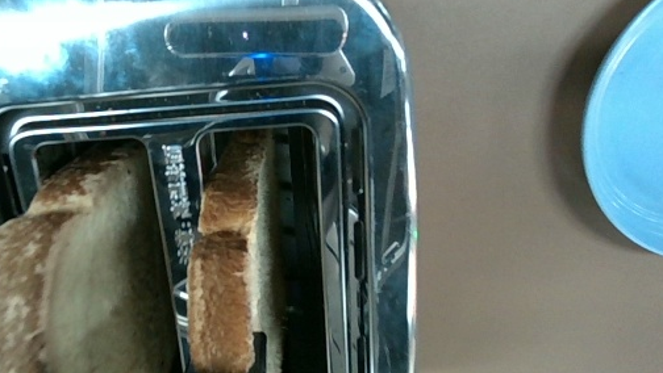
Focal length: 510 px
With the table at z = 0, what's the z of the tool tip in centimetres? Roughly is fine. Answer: 20
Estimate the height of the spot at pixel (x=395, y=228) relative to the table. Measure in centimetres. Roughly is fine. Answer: 18
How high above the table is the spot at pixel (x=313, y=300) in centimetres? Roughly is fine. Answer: 17
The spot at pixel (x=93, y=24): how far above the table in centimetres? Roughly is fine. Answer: 18
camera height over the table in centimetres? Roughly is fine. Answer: 33
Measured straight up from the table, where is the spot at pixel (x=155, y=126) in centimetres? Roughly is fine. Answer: 18
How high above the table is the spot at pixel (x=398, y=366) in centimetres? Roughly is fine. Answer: 18
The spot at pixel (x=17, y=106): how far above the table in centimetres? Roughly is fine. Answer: 18
